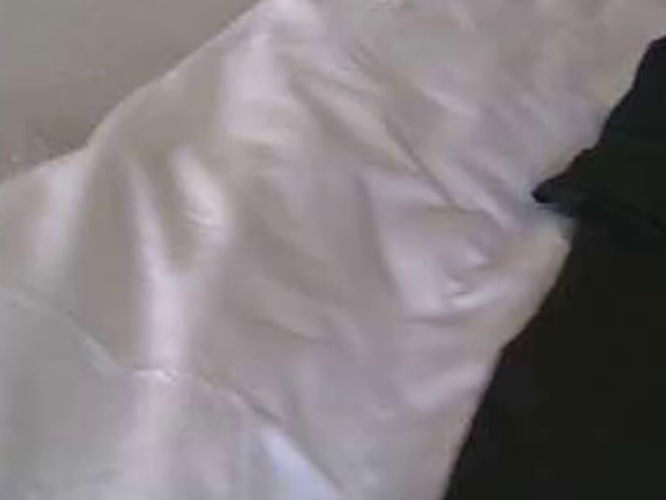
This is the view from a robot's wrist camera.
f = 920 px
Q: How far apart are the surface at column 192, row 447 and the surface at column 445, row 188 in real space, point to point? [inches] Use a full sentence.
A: A string stretched from the surface at column 192, row 447 to the surface at column 445, row 188 would measure 10.1 inches.
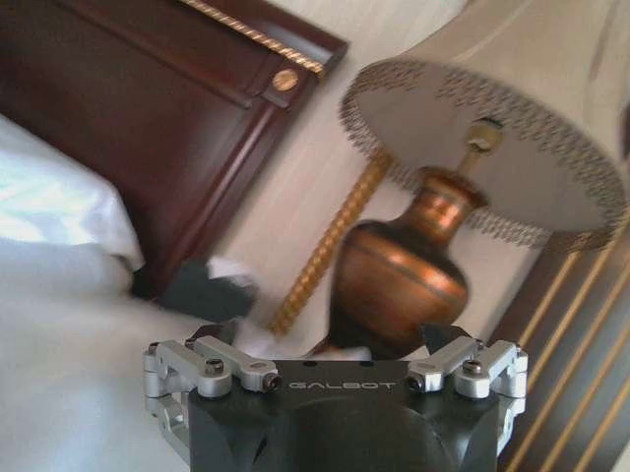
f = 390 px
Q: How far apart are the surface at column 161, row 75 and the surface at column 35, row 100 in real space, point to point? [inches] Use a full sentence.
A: A string stretched from the surface at column 161, row 75 to the surface at column 35, row 100 would measure 11.7 inches.
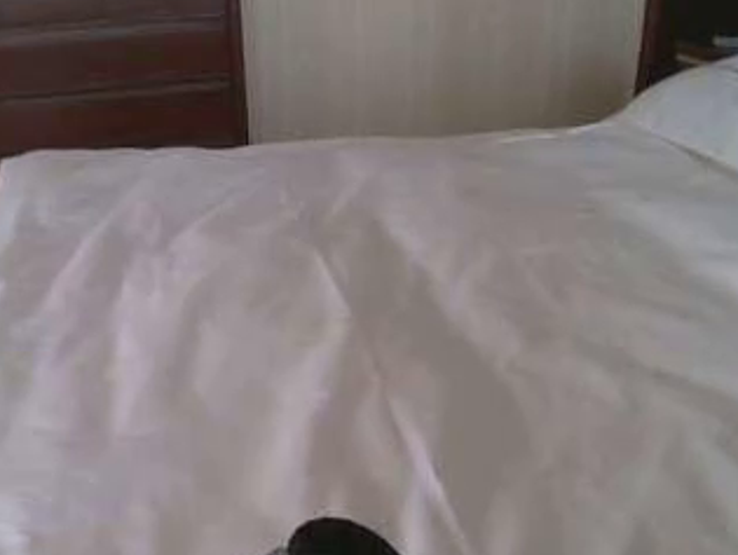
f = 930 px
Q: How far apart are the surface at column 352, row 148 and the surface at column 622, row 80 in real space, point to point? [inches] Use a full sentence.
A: A string stretched from the surface at column 352, row 148 to the surface at column 622, row 80 would measure 97.9 inches.
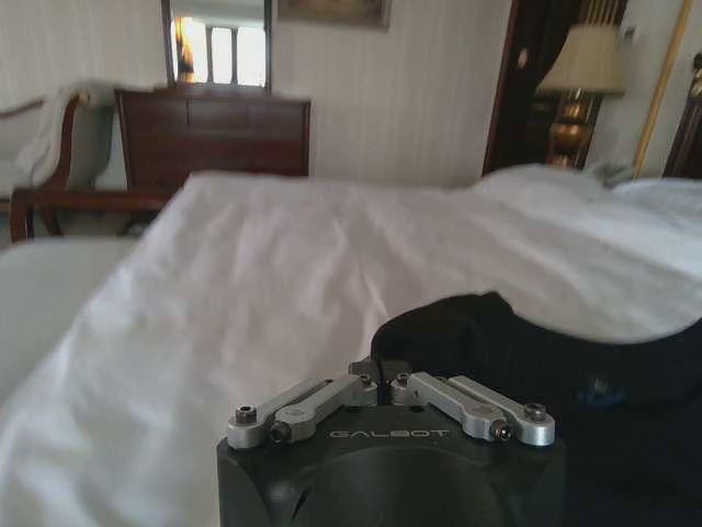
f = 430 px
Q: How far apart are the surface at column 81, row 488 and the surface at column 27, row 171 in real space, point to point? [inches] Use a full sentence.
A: A string stretched from the surface at column 81, row 488 to the surface at column 27, row 171 would measure 106.5 inches.
